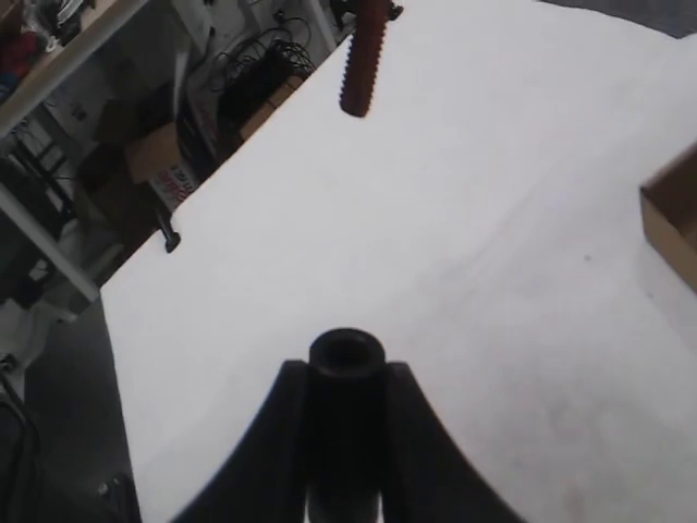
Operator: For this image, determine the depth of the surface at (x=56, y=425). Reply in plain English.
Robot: Around 0.515 m.
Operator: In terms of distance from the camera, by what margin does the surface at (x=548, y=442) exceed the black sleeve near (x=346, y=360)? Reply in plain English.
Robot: by 0.201 m
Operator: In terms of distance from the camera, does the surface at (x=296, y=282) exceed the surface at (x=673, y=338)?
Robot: yep
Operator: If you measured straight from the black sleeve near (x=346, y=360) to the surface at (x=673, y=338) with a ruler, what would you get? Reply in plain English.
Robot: My estimate is 0.283 m.
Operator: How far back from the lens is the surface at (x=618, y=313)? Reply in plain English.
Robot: Somewhere near 0.342 m.
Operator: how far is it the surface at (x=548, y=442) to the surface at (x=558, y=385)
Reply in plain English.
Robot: Roughly 0.035 m in a straight line.
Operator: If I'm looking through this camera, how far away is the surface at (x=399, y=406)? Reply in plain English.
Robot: Estimated at 0.102 m.
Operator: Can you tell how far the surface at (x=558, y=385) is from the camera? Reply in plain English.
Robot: About 0.328 m from the camera.
